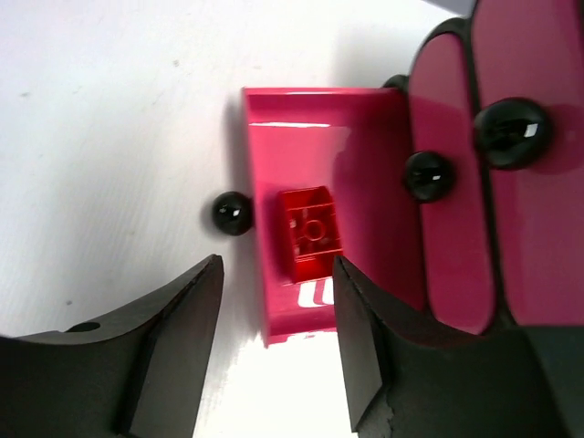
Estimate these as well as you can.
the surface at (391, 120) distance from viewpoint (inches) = 11
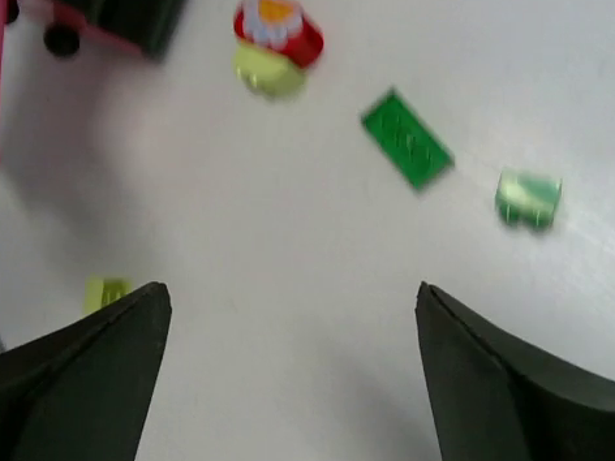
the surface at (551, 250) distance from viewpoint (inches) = 12
